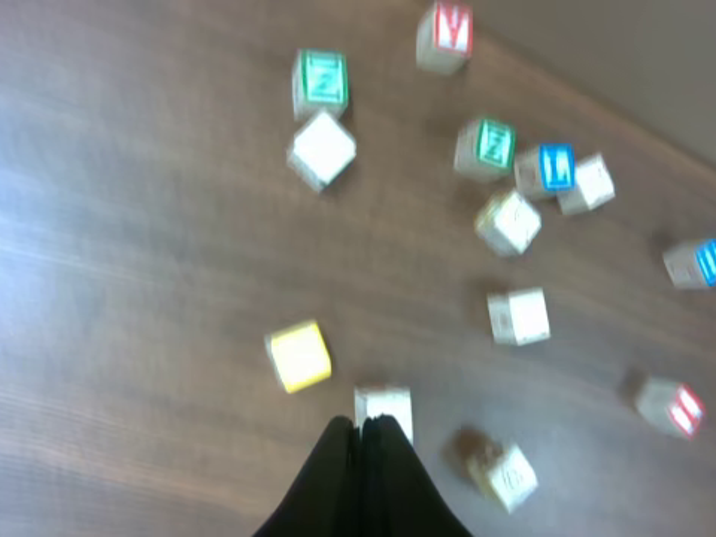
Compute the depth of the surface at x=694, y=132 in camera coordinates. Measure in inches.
16.5in
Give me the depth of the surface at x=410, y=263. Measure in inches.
13.5in
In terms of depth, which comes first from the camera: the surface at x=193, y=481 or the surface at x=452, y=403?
the surface at x=193, y=481
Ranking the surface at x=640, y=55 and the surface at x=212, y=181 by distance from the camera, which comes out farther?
the surface at x=640, y=55
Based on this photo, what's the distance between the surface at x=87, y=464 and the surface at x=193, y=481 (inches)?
2.3in
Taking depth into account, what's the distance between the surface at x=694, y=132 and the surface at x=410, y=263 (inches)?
11.6in
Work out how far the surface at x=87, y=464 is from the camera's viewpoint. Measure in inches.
10.8in
